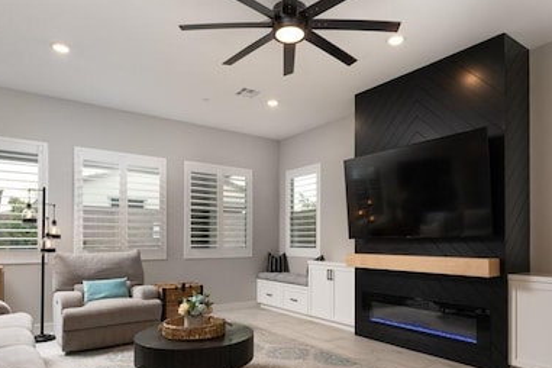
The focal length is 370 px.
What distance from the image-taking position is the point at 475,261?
3.28 m

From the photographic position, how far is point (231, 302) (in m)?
6.21

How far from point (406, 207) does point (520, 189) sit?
105cm

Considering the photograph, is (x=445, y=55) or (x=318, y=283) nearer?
(x=445, y=55)

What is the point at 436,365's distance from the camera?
132 inches

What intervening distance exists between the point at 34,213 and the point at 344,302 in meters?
4.03

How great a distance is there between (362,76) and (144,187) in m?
3.47

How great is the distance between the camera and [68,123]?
5.22m

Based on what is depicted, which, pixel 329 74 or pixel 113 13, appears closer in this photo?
pixel 113 13

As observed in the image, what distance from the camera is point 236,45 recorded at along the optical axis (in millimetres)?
3806

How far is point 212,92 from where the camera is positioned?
494 centimetres

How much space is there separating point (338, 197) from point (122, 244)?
330 centimetres

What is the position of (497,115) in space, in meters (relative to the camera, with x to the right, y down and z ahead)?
(2.01, -0.60, 3.47)

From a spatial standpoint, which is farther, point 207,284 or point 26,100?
point 207,284

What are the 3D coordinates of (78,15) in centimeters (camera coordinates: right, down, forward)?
(-164, -138, 337)

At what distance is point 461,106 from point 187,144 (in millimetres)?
4052

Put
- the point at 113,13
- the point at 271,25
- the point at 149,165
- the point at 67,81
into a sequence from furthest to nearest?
1. the point at 149,165
2. the point at 67,81
3. the point at 113,13
4. the point at 271,25

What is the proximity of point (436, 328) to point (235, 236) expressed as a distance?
12.1 feet

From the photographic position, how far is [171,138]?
238 inches

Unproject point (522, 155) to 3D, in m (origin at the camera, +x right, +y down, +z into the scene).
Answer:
(2.35, -0.25, 3.60)

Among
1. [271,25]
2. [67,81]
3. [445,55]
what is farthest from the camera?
[67,81]

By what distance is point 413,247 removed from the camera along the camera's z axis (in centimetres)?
406

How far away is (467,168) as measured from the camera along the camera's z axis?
137 inches
